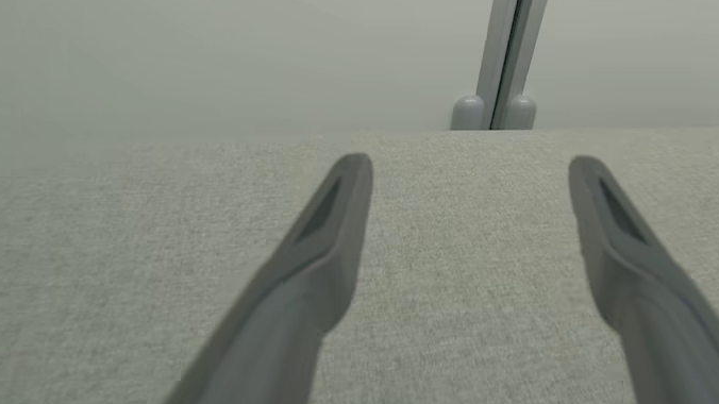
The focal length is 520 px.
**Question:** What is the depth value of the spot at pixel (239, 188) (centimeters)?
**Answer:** about 27.7 centimeters

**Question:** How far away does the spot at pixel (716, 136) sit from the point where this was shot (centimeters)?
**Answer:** about 33.7 centimeters

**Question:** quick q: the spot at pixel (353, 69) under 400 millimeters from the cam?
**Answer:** no

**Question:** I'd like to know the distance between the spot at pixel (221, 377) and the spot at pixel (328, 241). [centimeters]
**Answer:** about 2.4 centimeters

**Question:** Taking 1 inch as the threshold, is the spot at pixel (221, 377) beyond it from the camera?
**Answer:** yes

